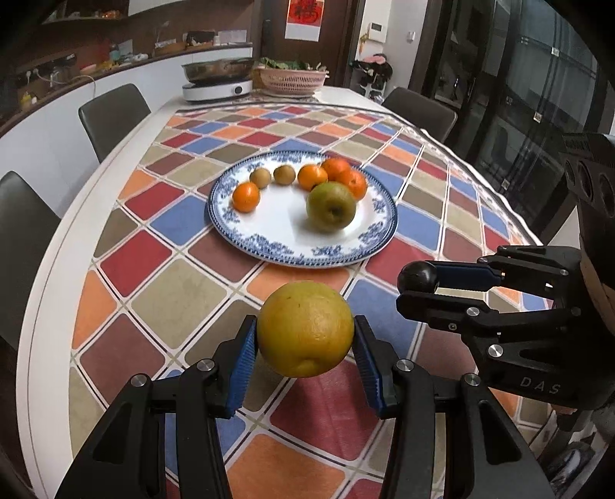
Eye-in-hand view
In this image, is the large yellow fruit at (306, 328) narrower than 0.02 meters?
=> no
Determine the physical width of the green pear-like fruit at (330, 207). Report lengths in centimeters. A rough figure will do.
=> around 5 centimeters
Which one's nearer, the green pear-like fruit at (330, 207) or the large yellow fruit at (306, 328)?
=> the large yellow fruit
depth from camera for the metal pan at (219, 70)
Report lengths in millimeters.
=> around 514 millimeters
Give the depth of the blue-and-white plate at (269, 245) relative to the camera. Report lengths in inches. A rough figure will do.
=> around 8 inches
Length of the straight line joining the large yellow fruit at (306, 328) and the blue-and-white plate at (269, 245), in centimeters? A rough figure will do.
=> around 13 centimeters
